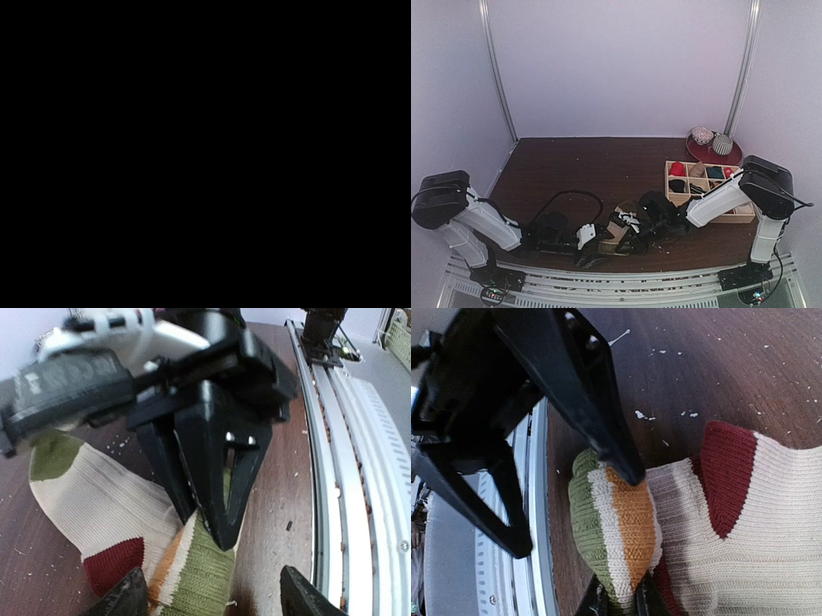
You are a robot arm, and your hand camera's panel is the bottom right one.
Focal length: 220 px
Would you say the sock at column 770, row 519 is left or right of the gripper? Right.
